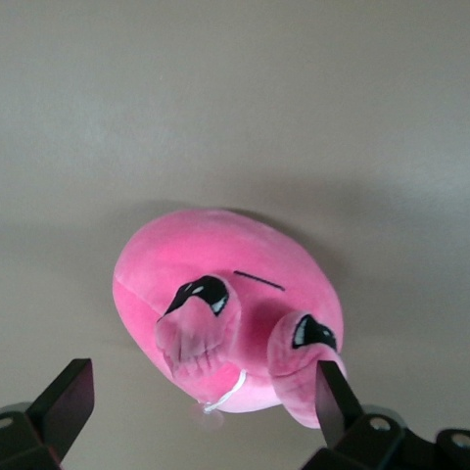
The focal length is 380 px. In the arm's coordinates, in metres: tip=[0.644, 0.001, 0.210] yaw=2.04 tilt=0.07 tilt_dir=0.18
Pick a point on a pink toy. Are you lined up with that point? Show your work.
Pink toy: at (228, 305)
Spot straight below the gripper: (207, 360)
Error right in the picture ~ 0.010 m
Error up in the picture ~ 0.021 m
Picture right, in the arm's axes = (cos(yaw), sin(yaw)) = (cos(2.04), sin(2.04)) = (-0.452, 0.892)
Picture up, in the arm's axes = (-sin(yaw), cos(yaw)) = (-0.892, -0.452)
Move = error right * picture right + error up * picture up = 0.010 * (-0.452, 0.892) + 0.021 * (-0.892, -0.452) = (-0.023, -0.001) m
Target = tip + move = (0.644, 0.001) + (-0.023, -0.001) = (0.621, 0.000) m
Length of the move = sqrt((-0.023)**2 + (-0.001)**2) = 0.023 m
Lined up (within 0.02 m)? 0.023 >= 0.02, so no
